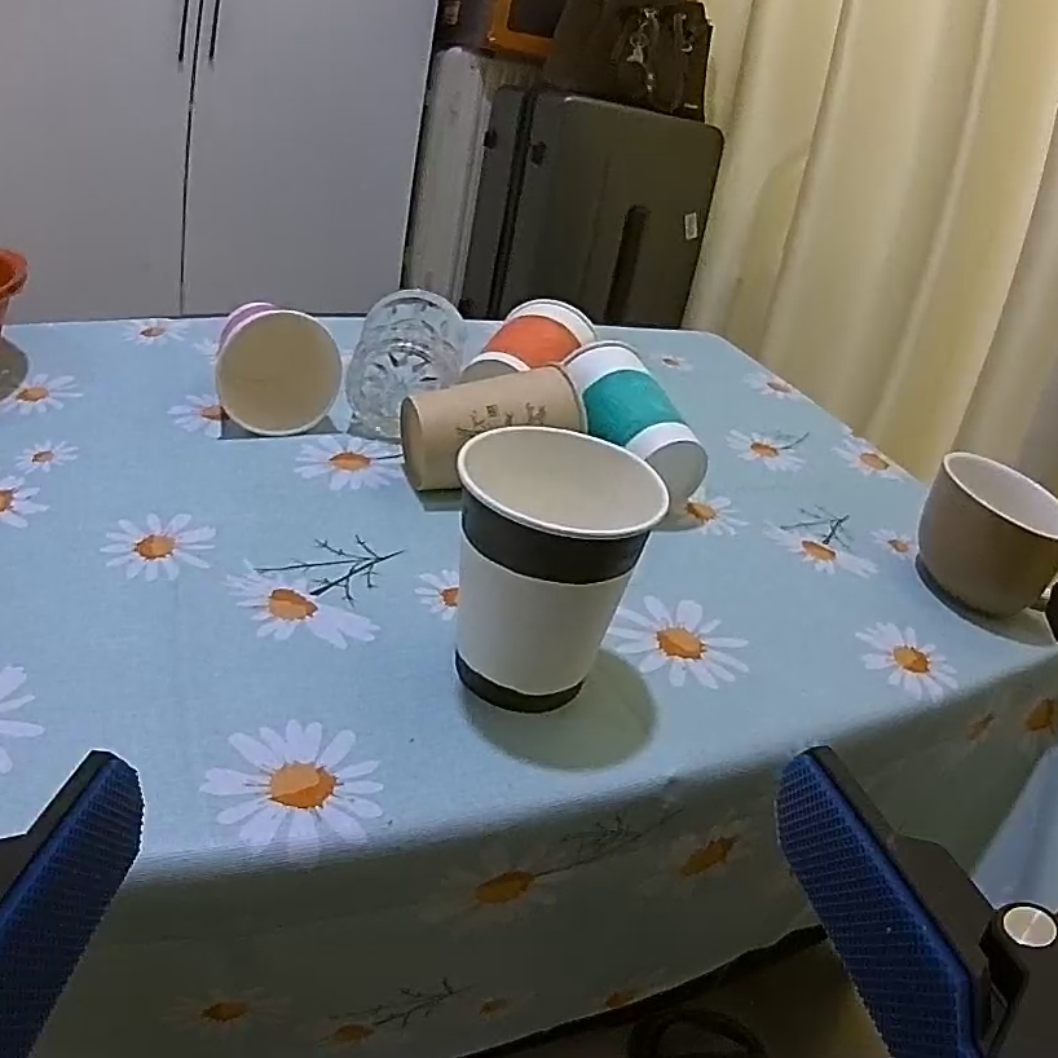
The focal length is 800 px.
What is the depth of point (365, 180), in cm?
162.7
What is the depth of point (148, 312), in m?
1.630
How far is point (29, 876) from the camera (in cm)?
7.6
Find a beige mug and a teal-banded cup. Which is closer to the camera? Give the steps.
Beige mug: pixel (995, 532), depth ~ 37.6 cm
Teal-banded cup: pixel (629, 410), depth ~ 43.3 cm
Comparison: 37.6 < 43.3
Closer to the camera: beige mug
